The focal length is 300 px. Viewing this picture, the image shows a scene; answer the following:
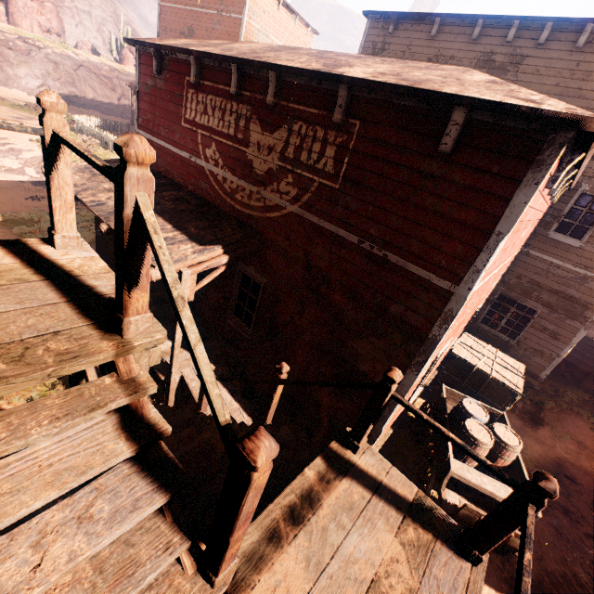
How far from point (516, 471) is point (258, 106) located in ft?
30.1

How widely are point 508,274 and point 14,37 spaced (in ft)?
159

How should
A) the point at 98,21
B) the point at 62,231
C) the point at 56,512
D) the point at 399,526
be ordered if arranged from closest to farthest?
the point at 56,512, the point at 62,231, the point at 399,526, the point at 98,21

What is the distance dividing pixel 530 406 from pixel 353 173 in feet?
36.1

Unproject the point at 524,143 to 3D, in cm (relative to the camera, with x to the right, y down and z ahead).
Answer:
(259, -175, 338)

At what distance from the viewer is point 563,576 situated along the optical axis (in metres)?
6.18

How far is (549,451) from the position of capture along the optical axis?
934 centimetres

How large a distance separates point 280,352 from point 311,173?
12.5 feet

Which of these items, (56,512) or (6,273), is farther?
(6,273)

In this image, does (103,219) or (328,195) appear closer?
(328,195)

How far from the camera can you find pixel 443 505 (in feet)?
18.6

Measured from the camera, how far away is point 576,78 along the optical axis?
875 cm

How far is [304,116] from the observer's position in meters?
5.13

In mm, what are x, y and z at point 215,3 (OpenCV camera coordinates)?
(-5148, -18622, 18828)

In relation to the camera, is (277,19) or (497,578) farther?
(277,19)

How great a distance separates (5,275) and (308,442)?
3229 mm

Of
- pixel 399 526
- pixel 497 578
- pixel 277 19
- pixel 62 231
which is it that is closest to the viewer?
pixel 62 231

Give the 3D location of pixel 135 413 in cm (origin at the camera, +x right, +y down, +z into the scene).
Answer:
(-101, 73, 186)

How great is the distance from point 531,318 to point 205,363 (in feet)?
41.7

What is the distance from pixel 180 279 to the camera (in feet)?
17.4

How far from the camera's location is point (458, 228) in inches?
156

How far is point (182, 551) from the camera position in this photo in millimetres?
1739

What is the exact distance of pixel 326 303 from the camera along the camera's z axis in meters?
5.63
